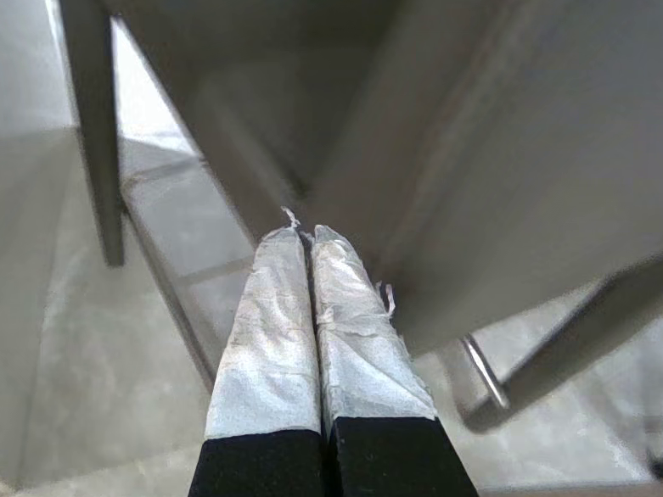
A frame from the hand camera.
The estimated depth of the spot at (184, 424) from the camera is 686 mm.
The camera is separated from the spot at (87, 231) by 806 mm.
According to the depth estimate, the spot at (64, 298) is 730 mm from the camera.
